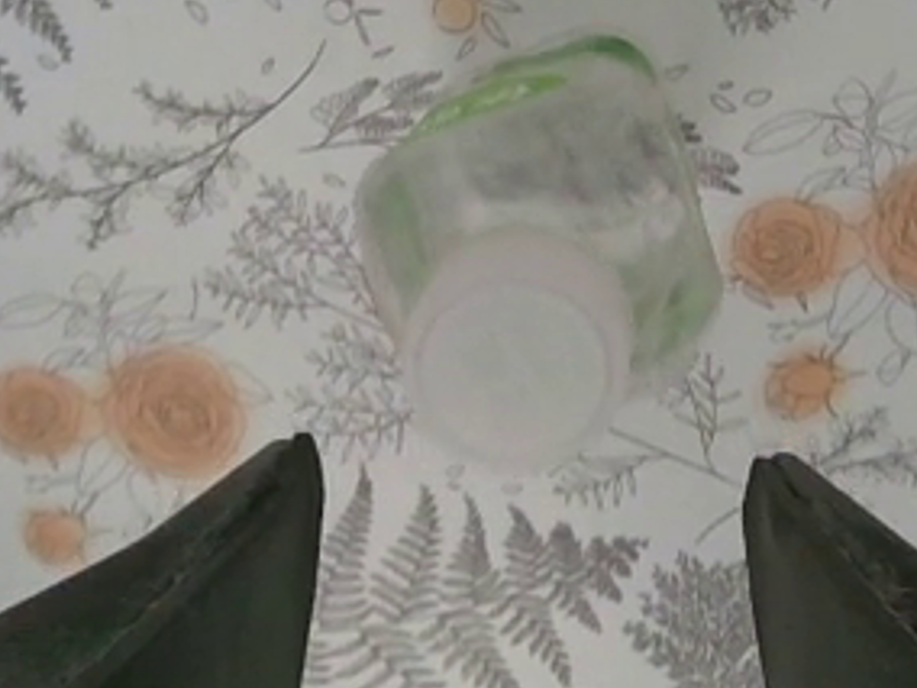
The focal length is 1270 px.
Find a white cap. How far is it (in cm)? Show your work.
Position in the image: (521, 324)
Endpoints: (462, 454), (577, 248)
Span in pixels = sqrt((577 - 462)^2 + (454 - 248)^2) = 236 px
Actual span: about 3.3 cm
Depth = focal length * actual span / span in pixels = 1270 * 3.3 / 236 = 17.8 cm
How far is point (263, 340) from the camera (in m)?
0.35
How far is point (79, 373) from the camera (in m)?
0.36
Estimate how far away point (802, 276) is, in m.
0.34
